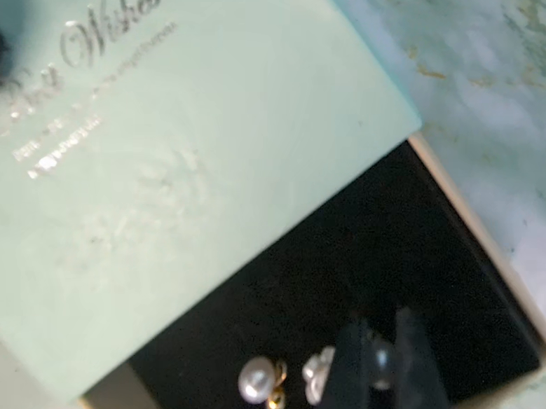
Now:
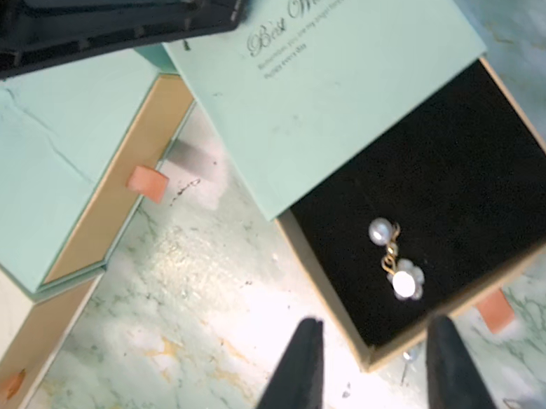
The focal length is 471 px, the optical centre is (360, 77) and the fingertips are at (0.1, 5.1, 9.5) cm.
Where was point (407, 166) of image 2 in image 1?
[295, 282]
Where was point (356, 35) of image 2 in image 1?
[197, 98]
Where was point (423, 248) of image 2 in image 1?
[320, 392]
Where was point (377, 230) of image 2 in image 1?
[251, 382]
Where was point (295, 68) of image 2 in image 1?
[86, 155]
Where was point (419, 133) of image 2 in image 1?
[312, 240]
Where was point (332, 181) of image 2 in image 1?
[176, 327]
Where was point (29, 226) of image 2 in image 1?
out of view
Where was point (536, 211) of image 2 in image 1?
[477, 357]
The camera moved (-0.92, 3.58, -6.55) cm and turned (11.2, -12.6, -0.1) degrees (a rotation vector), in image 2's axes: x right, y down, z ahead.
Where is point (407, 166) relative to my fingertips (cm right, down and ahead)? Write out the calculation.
In image 1: (295, 282)
Lens distortion: small
With the camera's turn undone = (295, 282) rotated by (-11.2, 12.6, 0.1) degrees = (397, 402)
Shift in y = 402 - 166 = 236 px
Pixels from centre = 402 - 77 = 325 px
Depth = (focal length * move down - pixels from centre * move ahead) / shift = (471 * 3.58 - 325 * (-6.55)) / 236 = (1686.18 - (-2128.75)) / 236 = 3814.93 / 236 = 16.2 cm
Right of the camera ~ 1.6 cm
Down from the camera ~ 2.8 cm
Offset = (right, down, depth) - fingertips = (1.6, 2.8, 16.2) - (0.1, 5.1, 9.5) = (1.5, -2.3, 6.7) cm
Is that point where the fingertips would close? no
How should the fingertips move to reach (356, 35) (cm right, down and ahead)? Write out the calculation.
In image 1: (197, 98)
Lens distortion: small
With the camera's turn undone = (197, 98) rotated by (-11.2, 12.6, 0.1) degrees = (304, 189)
Shift in y = 189 - 35 = 154 px
Pixels from centre = 189 - 77 = 112 px
Depth = (focal length * move down - pixels from centre * move ahead) / shift = (471 * 3.58 - 112 * (-6.55)) / 154 = (1686.18 - (-733.6)) / 154 = 2419.78 / 154 = 15.7 cm
Right of the camera = (x - centre x) * depth / focal length = (356 - 360) * 15.7 / 471 = -0.1 cm
Down from the camera = (y - centre y) * depth / focal length = (35 - 77) * 15.7 / 471 = -1.4 cm
Offset = (right, down, depth) - fingertips = (-0.1, -1.4, 15.7) - (0.1, 5.1, 9.5) = (-0.2, -6.5, 6.2) cm
Is that point where the fingertips would close? no
